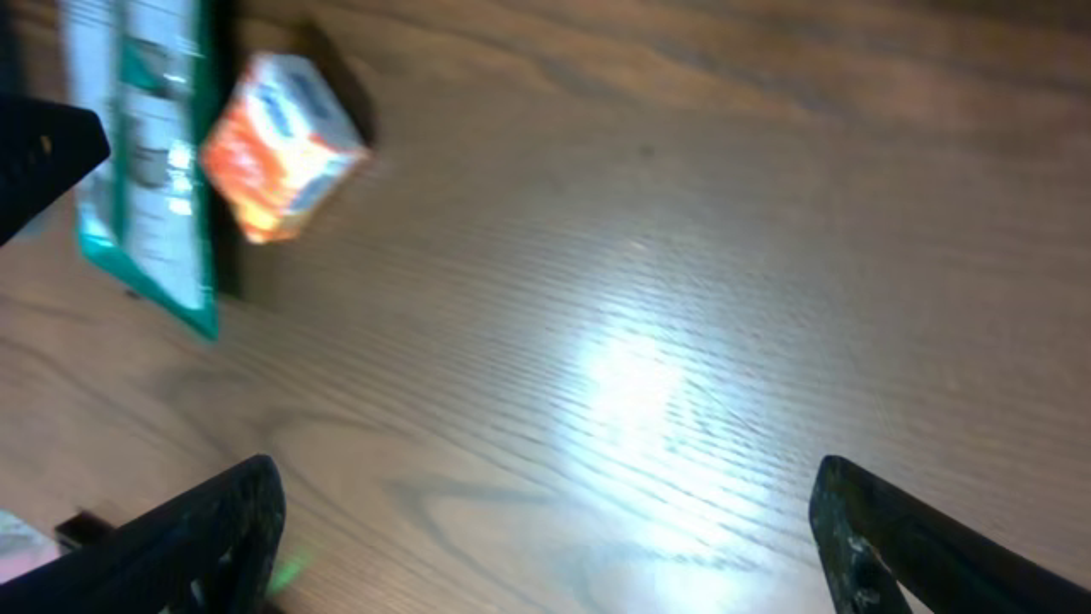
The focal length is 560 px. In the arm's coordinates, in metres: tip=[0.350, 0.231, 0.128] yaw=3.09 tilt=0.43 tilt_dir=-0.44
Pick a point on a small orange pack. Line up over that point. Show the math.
Small orange pack: pixel (282, 150)
Spot straight below the gripper: (681, 309)
Error right in the picture ≈ -0.165 m
Error up in the picture ≈ 0.060 m
Picture right, in the arm's axes = (cos(yaw), sin(yaw)) = (cos(3.09), sin(3.09)) = (-0.999, 0.052)
Picture up, in the arm's axes = (-sin(yaw), cos(yaw)) = (-0.052, -0.999)
Move = error right * picture right + error up * picture up = -0.165 * (-0.999, 0.052) + 0.060 * (-0.052, -0.999) = (0.162, -0.069) m
Goal = tip + move = (0.350, 0.231) + (0.162, -0.069) = (0.512, 0.162) m
Distance to move = sqrt(0.162^2 + (-0.069)^2) = 0.176 m
Lined up to begin with (within 0.02 m)? 0.176 >= 0.02, so no
